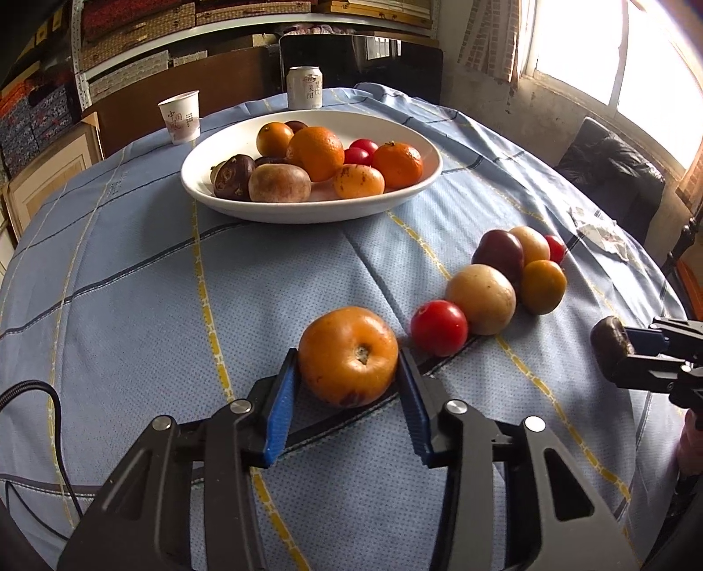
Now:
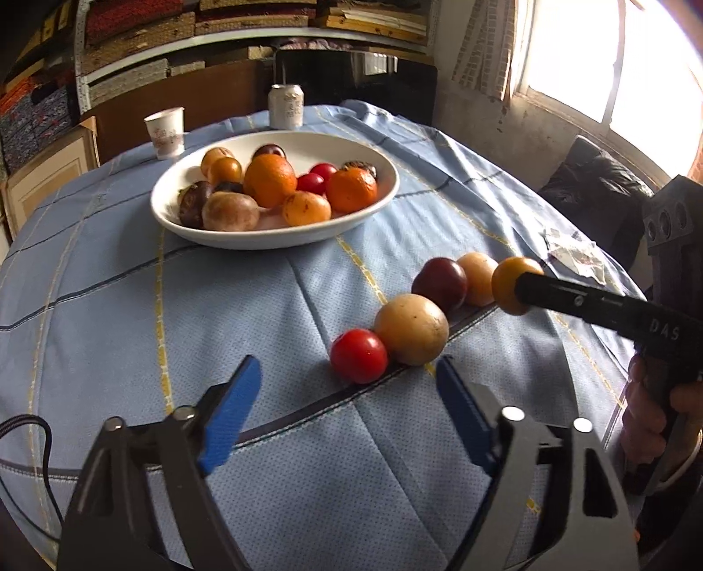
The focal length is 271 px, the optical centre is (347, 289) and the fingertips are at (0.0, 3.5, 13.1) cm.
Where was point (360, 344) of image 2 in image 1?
[442, 314]
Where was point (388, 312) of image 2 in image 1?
[462, 282]
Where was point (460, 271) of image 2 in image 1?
[517, 242]
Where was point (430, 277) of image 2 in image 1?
[490, 249]
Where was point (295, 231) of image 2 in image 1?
[353, 203]
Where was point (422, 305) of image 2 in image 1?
[492, 275]
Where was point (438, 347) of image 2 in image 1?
[509, 317]
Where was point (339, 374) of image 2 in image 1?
[420, 347]
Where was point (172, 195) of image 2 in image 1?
[203, 173]
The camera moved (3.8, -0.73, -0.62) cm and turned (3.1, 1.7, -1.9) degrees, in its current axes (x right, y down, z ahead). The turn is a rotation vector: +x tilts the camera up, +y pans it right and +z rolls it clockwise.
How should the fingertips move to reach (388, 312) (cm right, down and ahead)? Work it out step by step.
Same point in image 1: (462, 282)
Lens distortion: too large to triangulate
Depth by eye ≈ 15.3 cm
Right of the camera = (x − centre x) × depth ÷ focal length = (388 − 347) × 15.3 ÷ 271 = 2.3 cm
Down from the camera = (y − centre y) × depth ÷ focal length = (312 − 289) × 15.3 ÷ 271 = 1.3 cm
Offset = (right, down, depth) − fingertips = (2.3, 1.3, 15.3) − (0.0, 3.5, 13.1) = (2.3, -2.2, 2.2) cm
Between the fingers? no
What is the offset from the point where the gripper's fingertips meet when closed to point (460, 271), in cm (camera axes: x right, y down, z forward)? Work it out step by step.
Same point in image 1: (517, 242)
Lens distortion: too large to triangulate
Depth by eye ≈ 16.8 cm
Right of the camera ≈ 7.5 cm
Down from the camera ≈ -1.2 cm
Offset = (right, down, depth) − fingertips = (7.5, -1.2, 16.8) − (0.0, 3.5, 13.1) = (7.5, -4.7, 3.7) cm
Between the fingers? no
